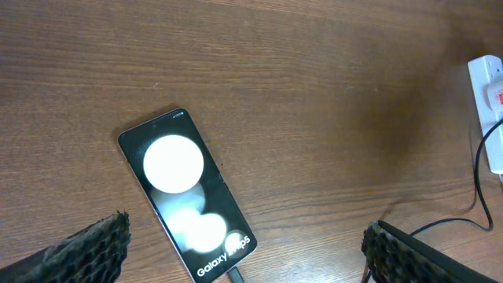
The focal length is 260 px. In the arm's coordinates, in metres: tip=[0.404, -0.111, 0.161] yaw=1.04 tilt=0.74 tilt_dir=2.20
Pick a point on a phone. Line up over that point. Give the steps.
Phone: pixel (163, 146)
Where the gripper would land: (192, 209)
Gap right in the picture ≈ -0.032 m
Gap up in the picture ≈ 0.059 m
Picture right, in the arm's axes = (cos(yaw), sin(yaw)) = (cos(1.04), sin(1.04)) = (0.506, 0.862)
Picture up, in the arm's axes = (-sin(yaw), cos(yaw)) = (-0.862, 0.506)
Move = gap right * picture right + gap up * picture up = -0.032 * (0.506, 0.862) + 0.059 * (-0.862, 0.506) = (-0.067, 0.002) m
Goal = tip + move = (0.404, -0.111) + (-0.067, 0.002) = (0.337, -0.109) m
Length of the move = sqrt((-0.067)^2 + 0.002^2) = 0.067 m
Lined up to begin with (within 0.02 m)? 0.067 >= 0.02, so no
